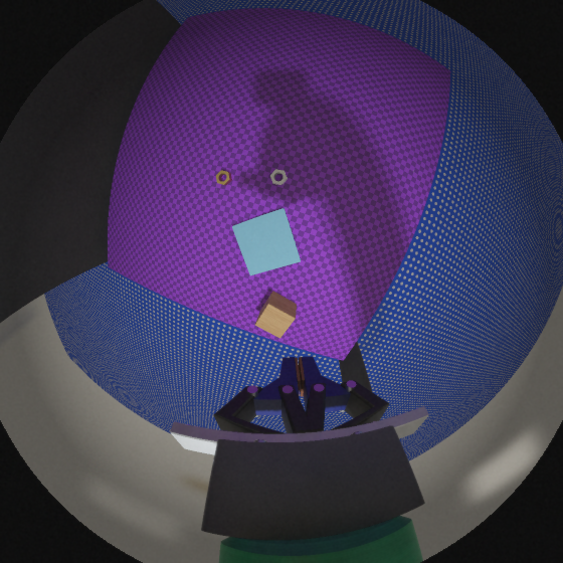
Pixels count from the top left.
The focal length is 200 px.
- forward reach from the gripper tips to the cube at pixel x=276, y=315: 23.2 cm.
- left or right from the fingertips to the tile at pixel x=266, y=242: Left.
- fingertips to the nut at pixel x=220, y=176: 34.7 cm.
